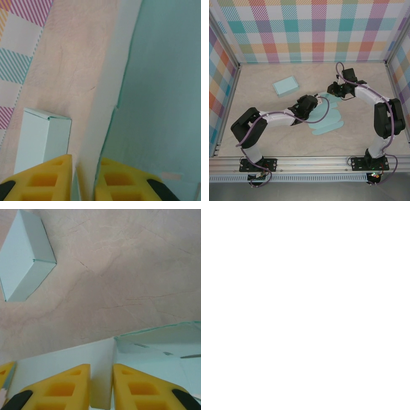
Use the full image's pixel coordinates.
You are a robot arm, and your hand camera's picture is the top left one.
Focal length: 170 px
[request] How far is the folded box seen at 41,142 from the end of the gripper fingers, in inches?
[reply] 6.6 inches.
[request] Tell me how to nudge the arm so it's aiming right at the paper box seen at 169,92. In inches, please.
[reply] Right 3.3 inches and up 0.5 inches.
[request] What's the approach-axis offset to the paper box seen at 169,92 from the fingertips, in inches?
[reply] 2.8 inches.
